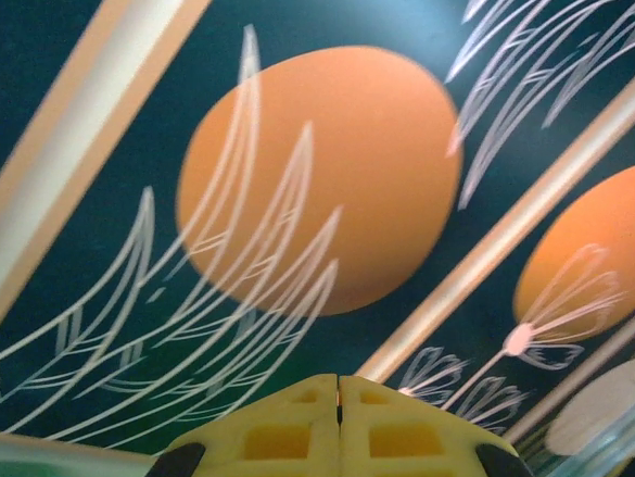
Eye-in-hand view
Q1. The spot at (598, 376) is how far from the camera?
A1. 64.8 cm

Q2. The spot at (162, 339) is how far from the camera?
A2. 35.0 cm

Q3. The spot at (85, 16) is how far from the camera?
A3. 22.7 cm

Q4. The spot at (225, 448) is how far from the camera?
A4. 6.4 cm

